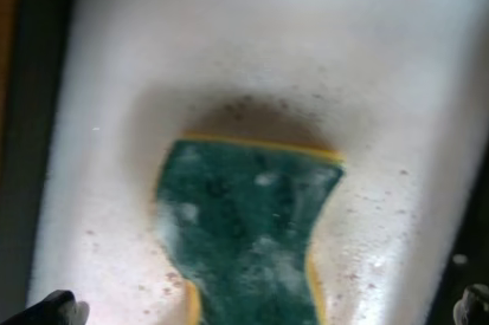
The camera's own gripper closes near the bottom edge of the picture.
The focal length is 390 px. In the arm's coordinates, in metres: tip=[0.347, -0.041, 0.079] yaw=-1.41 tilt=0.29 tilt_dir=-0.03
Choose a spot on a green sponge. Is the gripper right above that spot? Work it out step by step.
Green sponge: pixel (243, 192)
Going straight down, the gripper lands at: (262, 234)
Gap right in the image ≈ -0.007 m
Gap up in the image ≈ 0.017 m
Image right, in the arm's axes = (cos(yaw), sin(yaw)) = (cos(-1.41), sin(-1.41)) = (0.160, -0.987)
Image up, in the arm's axes = (-sin(yaw), cos(yaw)) = (0.987, 0.160)
Move = gap right × image right + gap up × image up = -0.007 × (0.160, -0.987) + 0.017 × (0.987, 0.160) = (0.016, 0.010) m
Target = tip + move = (0.347, -0.041) + (0.016, 0.010) = (0.363, -0.031) m
Length of the move = √(0.016² + 0.010²) = 0.019 m
Lined up (within 0.02 m)? 0.019 < 0.02, so yes
